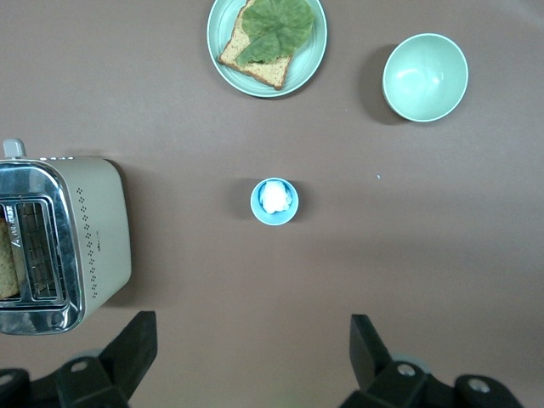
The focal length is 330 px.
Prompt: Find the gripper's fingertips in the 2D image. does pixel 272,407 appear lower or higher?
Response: lower

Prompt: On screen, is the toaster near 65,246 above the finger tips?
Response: yes

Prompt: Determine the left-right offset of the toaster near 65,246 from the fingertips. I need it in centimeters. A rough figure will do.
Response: 28 cm to the left

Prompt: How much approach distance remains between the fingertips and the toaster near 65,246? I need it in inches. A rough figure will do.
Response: 11 in

